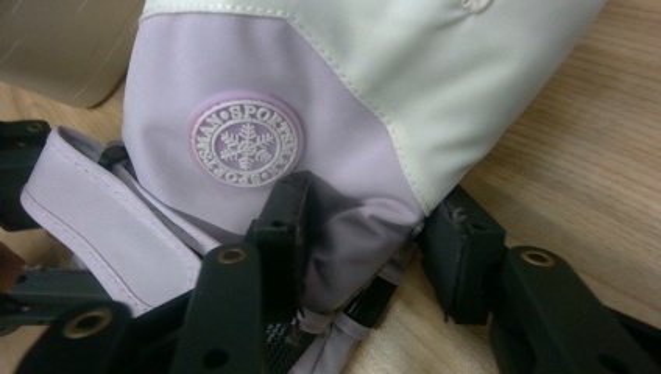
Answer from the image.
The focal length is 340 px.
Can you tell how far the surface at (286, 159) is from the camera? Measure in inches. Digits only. 4
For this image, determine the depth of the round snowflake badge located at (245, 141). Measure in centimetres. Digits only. 9
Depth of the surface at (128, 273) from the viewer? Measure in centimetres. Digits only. 10
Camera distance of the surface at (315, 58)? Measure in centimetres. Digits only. 8
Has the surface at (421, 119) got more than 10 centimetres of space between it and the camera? No.
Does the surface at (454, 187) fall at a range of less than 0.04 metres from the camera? No.
